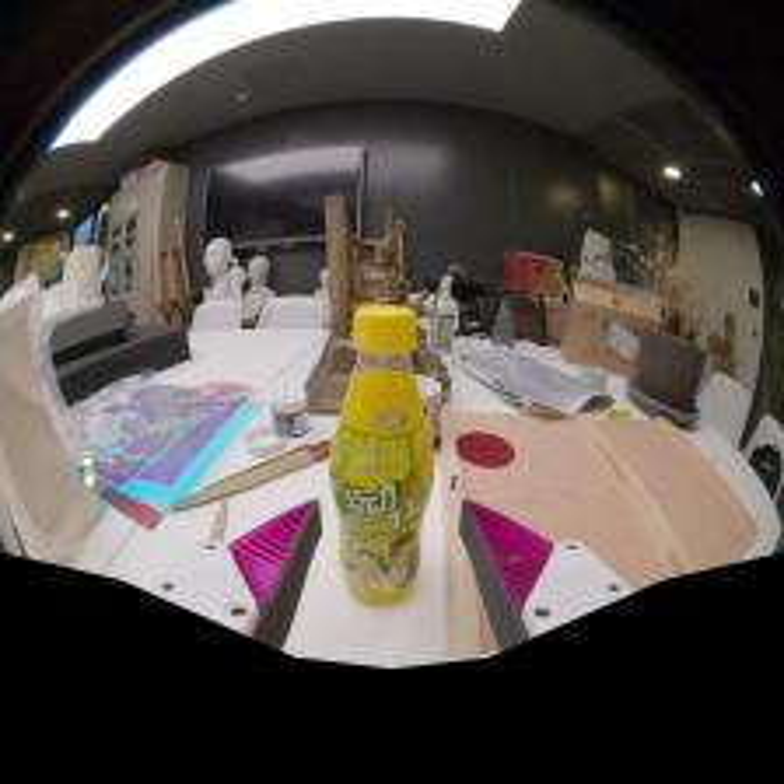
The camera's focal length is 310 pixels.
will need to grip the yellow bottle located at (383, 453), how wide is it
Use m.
0.055 m

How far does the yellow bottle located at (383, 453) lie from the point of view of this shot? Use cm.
15.0 cm

